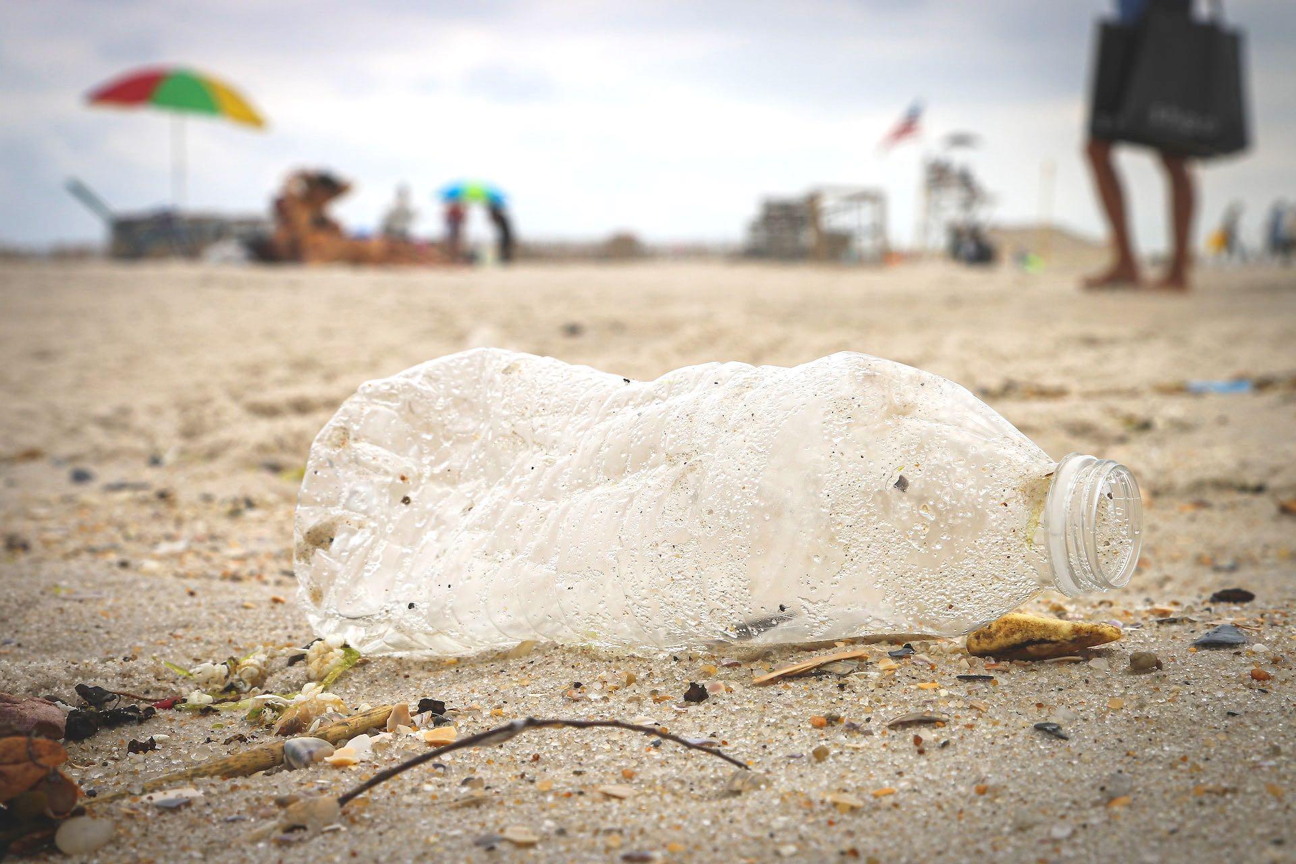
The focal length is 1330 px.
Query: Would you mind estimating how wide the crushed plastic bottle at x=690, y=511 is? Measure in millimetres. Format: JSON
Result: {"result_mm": 63}
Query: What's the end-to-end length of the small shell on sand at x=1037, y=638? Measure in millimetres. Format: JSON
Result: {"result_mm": 35}
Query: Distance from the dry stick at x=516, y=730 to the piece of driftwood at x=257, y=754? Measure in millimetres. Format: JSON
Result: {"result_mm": 60}
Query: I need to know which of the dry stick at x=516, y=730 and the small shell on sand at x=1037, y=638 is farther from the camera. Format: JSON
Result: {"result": "small shell on sand"}
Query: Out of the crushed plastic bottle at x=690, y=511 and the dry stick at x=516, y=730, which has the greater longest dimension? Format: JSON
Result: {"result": "crushed plastic bottle"}
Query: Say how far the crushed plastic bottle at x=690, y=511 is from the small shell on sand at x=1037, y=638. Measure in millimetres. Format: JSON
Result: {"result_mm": 84}
